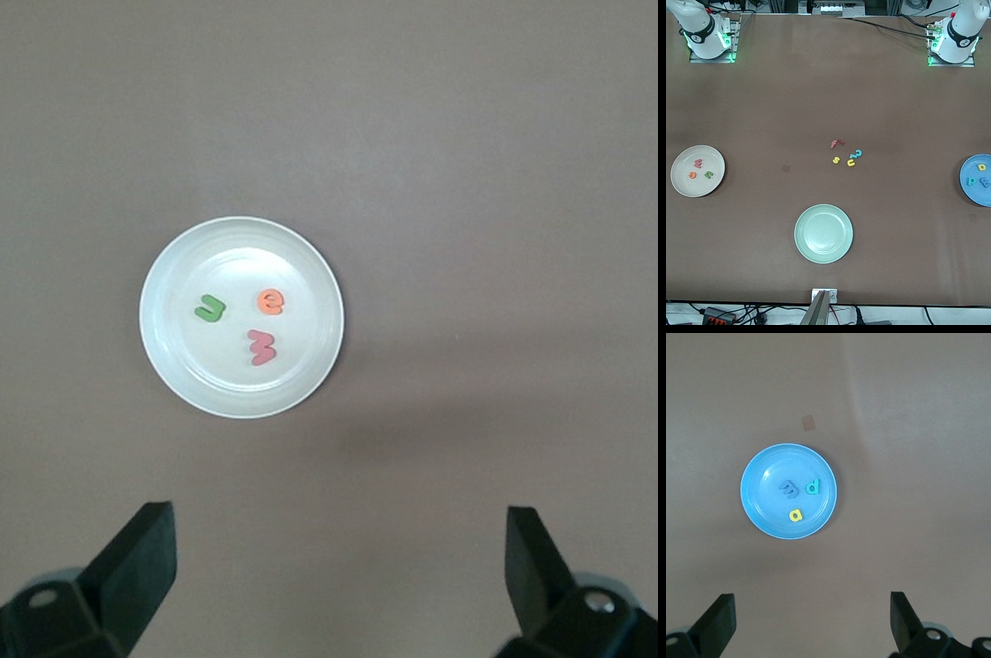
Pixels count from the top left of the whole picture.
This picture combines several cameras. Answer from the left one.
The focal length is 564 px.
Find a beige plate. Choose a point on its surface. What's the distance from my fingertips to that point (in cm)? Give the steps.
Where the fingertips would meet: at (345, 517), depth ≈ 16.4 cm
Beige plate: at (205, 381), depth ≈ 57.0 cm
Ahead = object depth − fingertip depth = 57.0 − 16.4 = 40.6 cm
Right of the fingertips ≈ -16.9 cm
Down from the fingertips ≈ 0.9 cm
Straight-line distance = √(ahead² + right² + down²) = √(40.6² + (-16.9)² + 0.9²) = 44.0 cm
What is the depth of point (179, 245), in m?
0.543
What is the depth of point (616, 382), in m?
0.580
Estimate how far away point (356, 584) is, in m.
0.603
